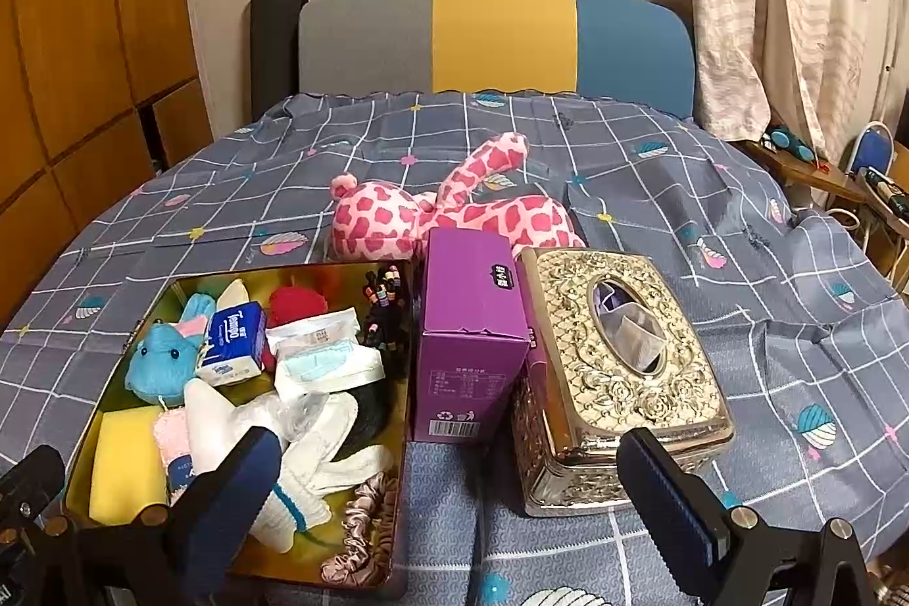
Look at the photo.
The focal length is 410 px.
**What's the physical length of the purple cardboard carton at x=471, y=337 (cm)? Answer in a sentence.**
The longest measurement of the purple cardboard carton at x=471, y=337 is around 15.1 cm.

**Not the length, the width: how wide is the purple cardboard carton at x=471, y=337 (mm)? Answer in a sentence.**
The real width of the purple cardboard carton at x=471, y=337 is roughly 61 mm.

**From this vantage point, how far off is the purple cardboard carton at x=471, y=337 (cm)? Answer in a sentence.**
The distance between the lens and the purple cardboard carton at x=471, y=337 is 21.3 cm.

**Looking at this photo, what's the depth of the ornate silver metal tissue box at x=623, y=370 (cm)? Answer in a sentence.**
The ornate silver metal tissue box at x=623, y=370 appears at a camera distance of 20.4 cm.

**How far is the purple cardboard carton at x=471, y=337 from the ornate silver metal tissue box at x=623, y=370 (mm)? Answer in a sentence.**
The vector from the purple cardboard carton at x=471, y=337 to the ornate silver metal tissue box at x=623, y=370 has a length of 85 mm.

